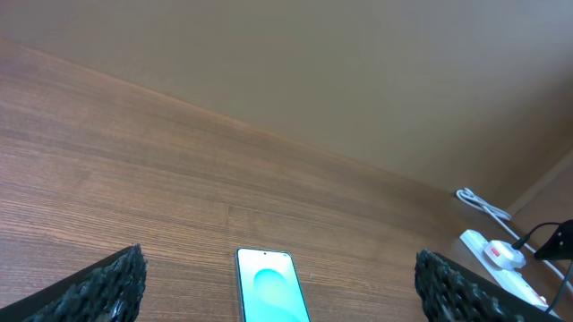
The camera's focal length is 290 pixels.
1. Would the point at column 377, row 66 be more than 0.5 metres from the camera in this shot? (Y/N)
Y
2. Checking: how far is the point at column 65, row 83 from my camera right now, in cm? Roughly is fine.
45 centimetres
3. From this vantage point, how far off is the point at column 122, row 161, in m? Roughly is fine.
0.36 metres
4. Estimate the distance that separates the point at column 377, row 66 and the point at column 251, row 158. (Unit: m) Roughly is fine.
0.33 metres
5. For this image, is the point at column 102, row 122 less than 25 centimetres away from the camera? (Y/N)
N
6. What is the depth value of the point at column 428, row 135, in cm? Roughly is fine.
73 centimetres
